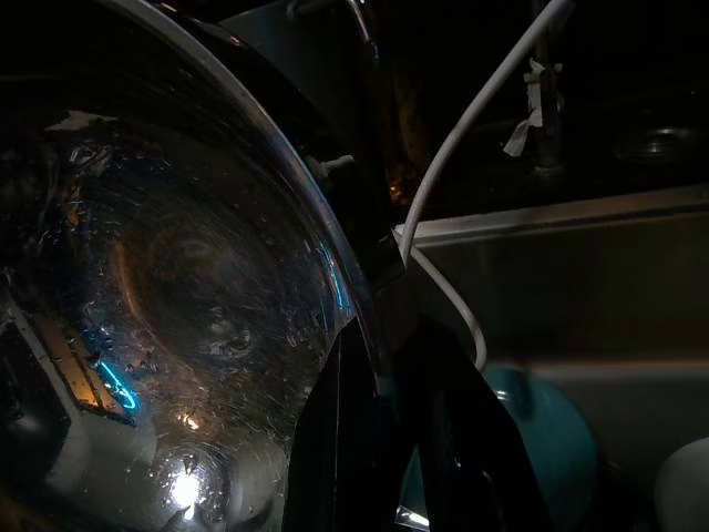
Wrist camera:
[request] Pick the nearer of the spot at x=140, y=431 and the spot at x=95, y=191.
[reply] the spot at x=95, y=191
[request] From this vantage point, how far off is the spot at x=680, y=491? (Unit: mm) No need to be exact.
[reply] 363 mm
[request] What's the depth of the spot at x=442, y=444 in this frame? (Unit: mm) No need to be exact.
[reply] 67 mm
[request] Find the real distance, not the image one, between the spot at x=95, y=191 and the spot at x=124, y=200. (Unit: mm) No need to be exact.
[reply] 9 mm
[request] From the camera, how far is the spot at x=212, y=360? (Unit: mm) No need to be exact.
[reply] 133 mm
